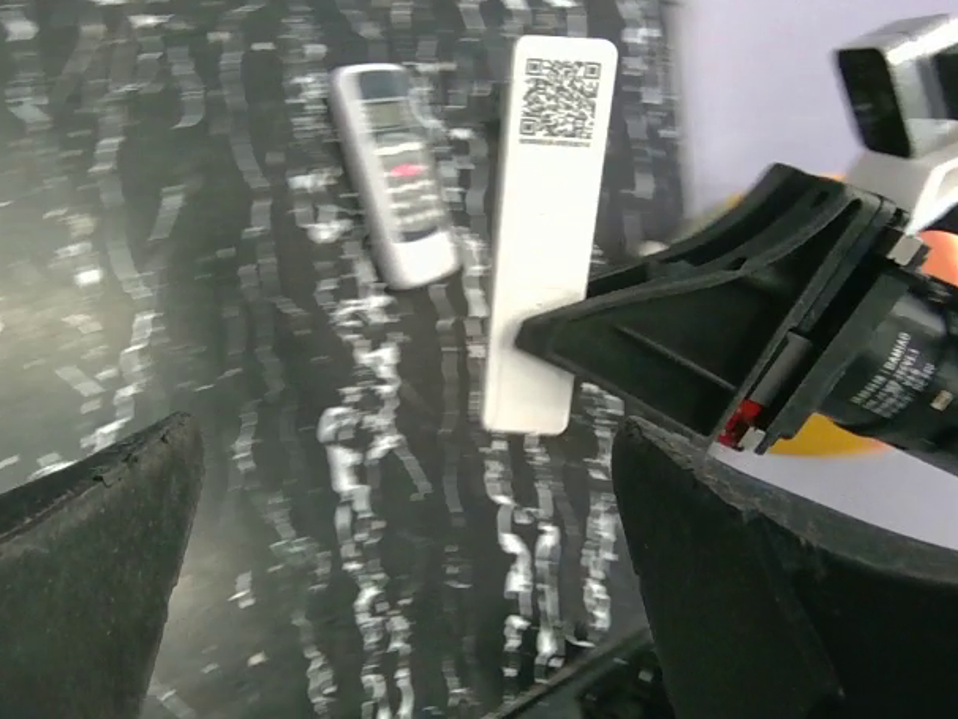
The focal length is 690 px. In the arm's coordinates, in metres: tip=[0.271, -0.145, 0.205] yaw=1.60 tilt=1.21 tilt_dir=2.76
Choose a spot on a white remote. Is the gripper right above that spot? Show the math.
White remote: pixel (560, 86)
Spot straight below the gripper: (70, 439)
Offset right in the image ~ 0.081 m
Offset up in the image ~ 0.118 m
Image right, in the arm's axes = (cos(yaw), sin(yaw)) = (cos(1.60), sin(1.60)) = (-0.029, 1.000)
Image up, in the arm's axes = (-sin(yaw), cos(yaw)) = (-1.000, -0.029)
Move = offset right * image right + offset up * image up = 0.081 * (-0.029, 1.000) + 0.118 * (-1.000, -0.029) = (-0.120, 0.078) m
Target = tip + move = (0.271, -0.145) + (-0.120, 0.078) = (0.151, -0.067) m
Distance to move = sqrt((-0.120)**2 + 0.078**2) = 0.143 m
Lined up (within 0.02 m)? 0.143 >= 0.02, so no
